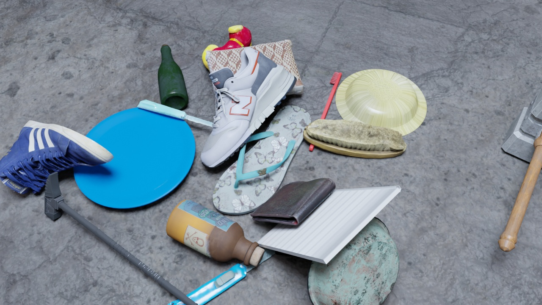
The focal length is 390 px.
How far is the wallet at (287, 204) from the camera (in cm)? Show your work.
Edge pixels: (250, 215), (335, 185)
Real size across the line of sight ≈ 14.5 cm
Size in pixels = sqrt((335 - 250)^2 + (215 - 185)^2) = 90 px
Distance = focal length * real size / size in pixels = 390 * 14.5 / 90 = 62.8 cm
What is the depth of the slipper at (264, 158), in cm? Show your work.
Edge pixels: (309, 113), (221, 213)
Real size across the line of sight ≈ 24.3 cm
Size in pixels = sqrt((309 - 221)^2 + (213 - 113)^2) = 133 px
Distance = focal length * real size / size in pixels = 390 * 24.3 / 133 = 71.3 cm
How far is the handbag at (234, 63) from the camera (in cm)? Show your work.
Edge pixels: (210, 72), (294, 59)
Real size across the line of sight ≈ 17.6 cm
Size in pixels = sqrt((294 - 210)^2 + (72 - 59)^2) = 85 px
Distance = focal length * real size / size in pixels = 390 * 17.6 / 85 = 80.8 cm
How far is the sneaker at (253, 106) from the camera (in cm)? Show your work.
Edge pixels: (283, 66), (201, 161)
Real size across the line of sight ≈ 22.9 cm
Size in pixels = sqrt((283 - 201)^2 + (161 - 66)^2) = 125 px
Distance = focal length * real size / size in pixels = 390 * 22.9 / 125 = 71.4 cm
